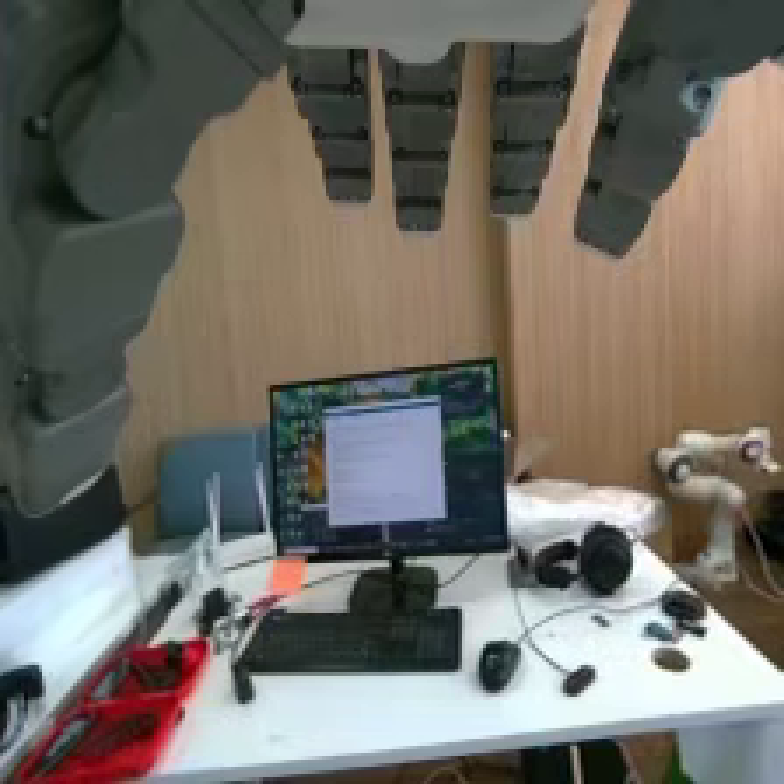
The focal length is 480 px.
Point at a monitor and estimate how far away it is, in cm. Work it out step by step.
Pixel: (393, 467)
Endpoints: (275, 478), (503, 468)
Apparent size = √((503 - 275)² + (478 - 468)²) = 228 px
True size ≈ 52.9 cm
Depth = focal length · true size / apparent size = 480 · 52.9 / 228 = 111.4 cm
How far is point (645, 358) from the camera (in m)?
2.591
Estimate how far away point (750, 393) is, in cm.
270.8
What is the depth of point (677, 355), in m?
2.666
